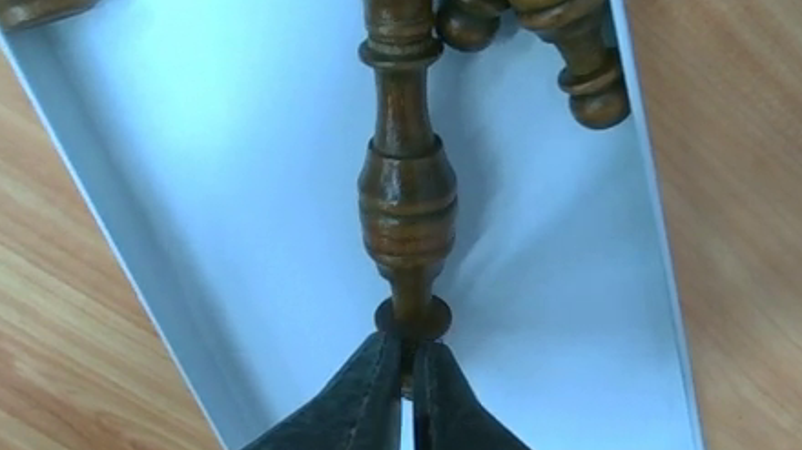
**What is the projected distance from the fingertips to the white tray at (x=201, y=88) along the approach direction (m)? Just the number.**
0.033

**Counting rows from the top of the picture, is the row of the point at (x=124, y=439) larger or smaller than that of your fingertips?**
larger

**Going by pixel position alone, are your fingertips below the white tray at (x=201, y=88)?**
yes

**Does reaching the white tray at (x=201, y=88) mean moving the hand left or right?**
left

